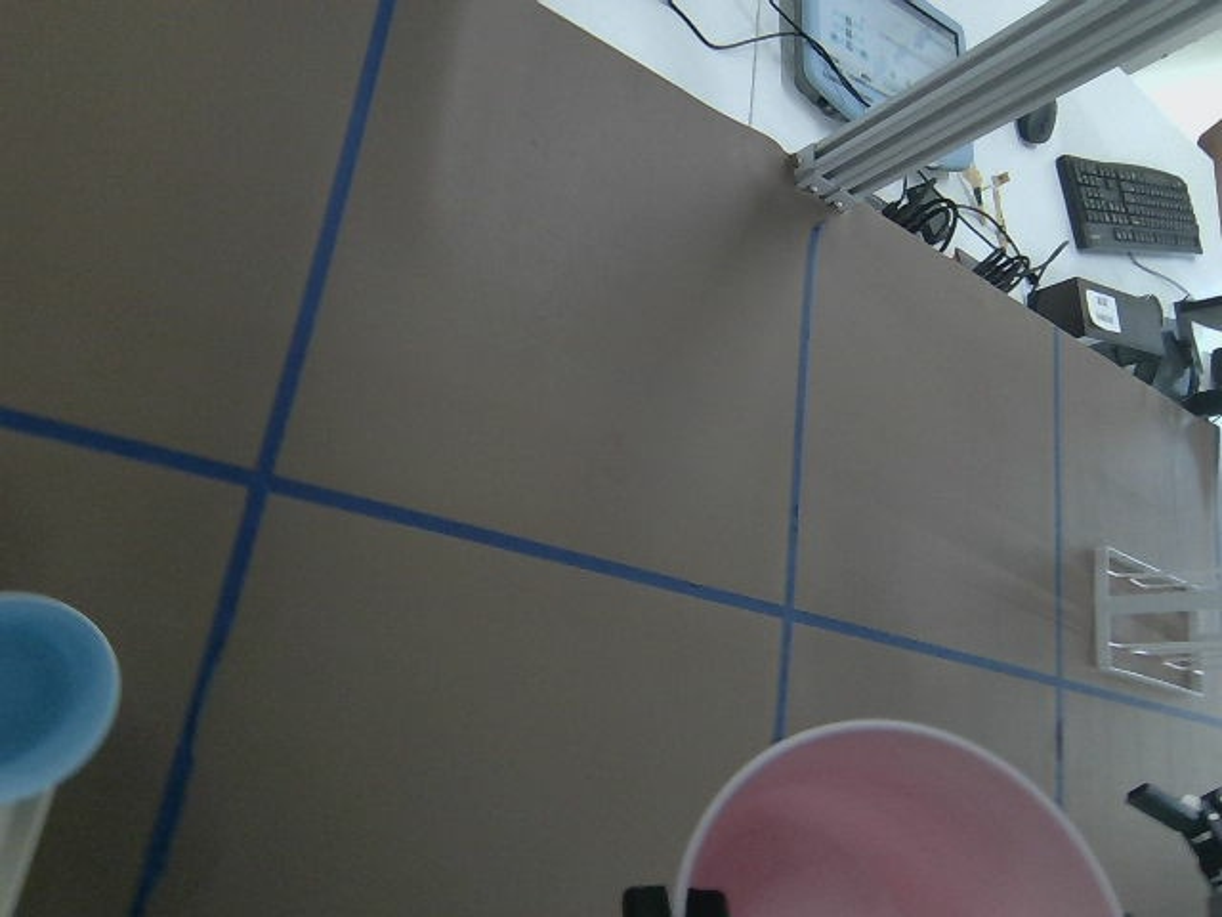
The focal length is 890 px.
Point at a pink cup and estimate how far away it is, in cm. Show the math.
Pixel: (867, 816)
Opposite edges: (701, 818), (1064, 818)
Size in pixels = 1064 − 701 = 363 px
Actual size ≈ 9.2 cm
Depth = focal length × actual size ÷ size in pixels = 890 × 9.2 ÷ 363 = 22.6 cm
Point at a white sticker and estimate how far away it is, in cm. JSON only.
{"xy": [1100, 306], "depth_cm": 116.7}
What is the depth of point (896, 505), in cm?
78.3
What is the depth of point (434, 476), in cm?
52.8
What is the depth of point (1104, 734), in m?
0.928
